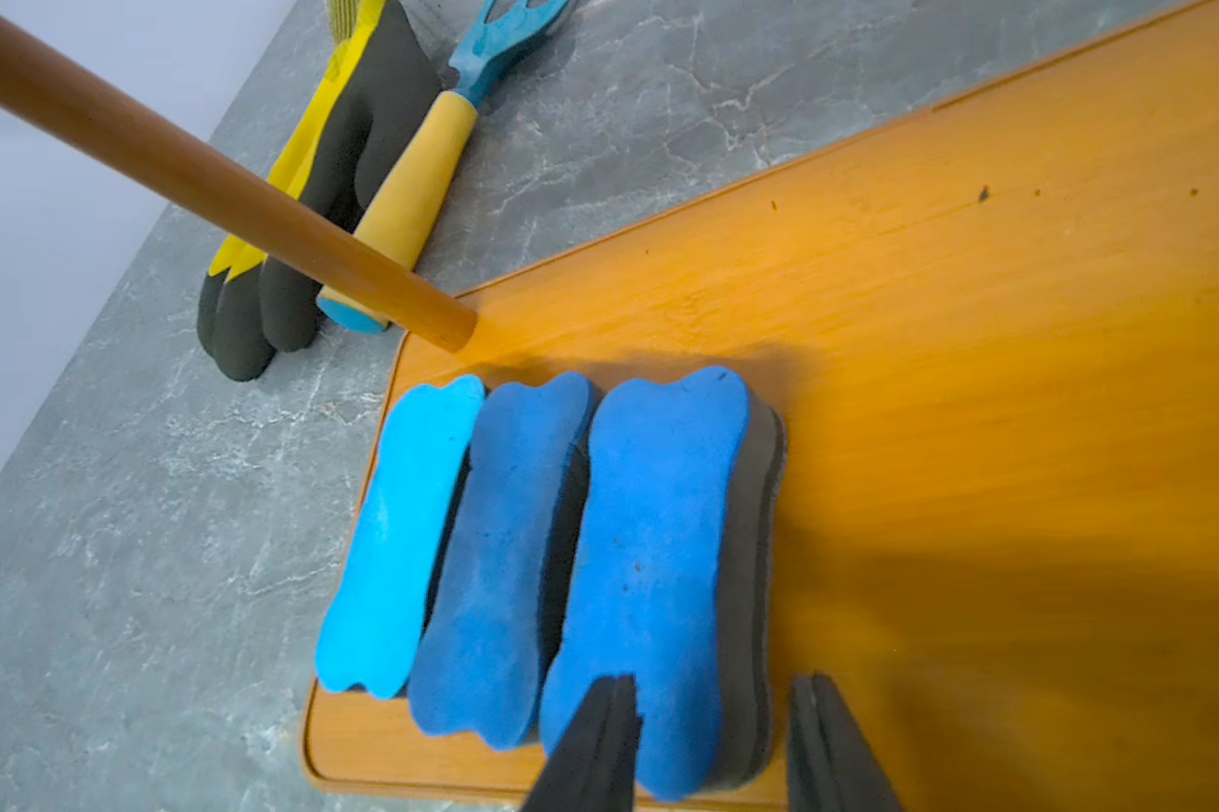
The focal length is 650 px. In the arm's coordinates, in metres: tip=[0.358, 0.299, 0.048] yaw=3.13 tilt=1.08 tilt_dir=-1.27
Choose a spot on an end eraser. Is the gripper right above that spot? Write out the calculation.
End eraser: at (655, 549)
Where the gripper would land: (736, 722)
Error right in the picture ≈ -0.012 m
Error up in the picture ≈ 0.026 m
Picture right, in the arm's axes = (cos(yaw), sin(yaw)) = (cos(3.13), sin(3.13)) = (-1.000, 0.012)
Picture up, in the arm's axes = (-sin(yaw), cos(yaw)) = (-0.012, -1.000)
Move = error right × picture right + error up × picture up = -0.012 × (-1.000, 0.012) + 0.026 × (-0.012, -1.000) = (0.012, -0.026) m
Goal = tip + move = (0.358, 0.299) + (0.012, -0.026) = (0.370, 0.273) m
Length of the move = √(0.012² + (-0.026)²) = 0.029 m
Lined up (within 0.02 m)? 0.029 ≥ 0.02, so no
